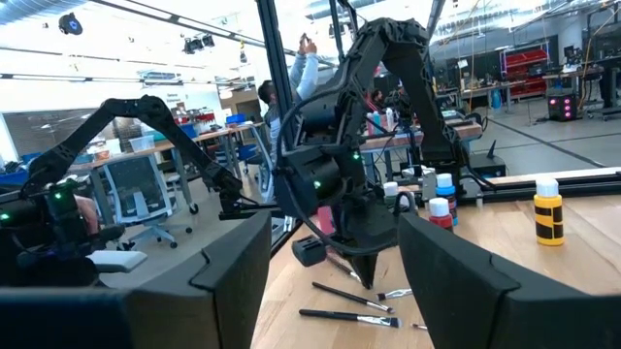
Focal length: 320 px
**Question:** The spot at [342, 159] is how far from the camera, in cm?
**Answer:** Estimated at 37.8 centimetres.

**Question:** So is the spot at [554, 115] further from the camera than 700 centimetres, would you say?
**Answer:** No.

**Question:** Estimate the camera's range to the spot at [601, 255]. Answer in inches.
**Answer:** Somewhere near 16.9 inches.

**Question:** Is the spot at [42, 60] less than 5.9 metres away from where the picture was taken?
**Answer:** Yes.

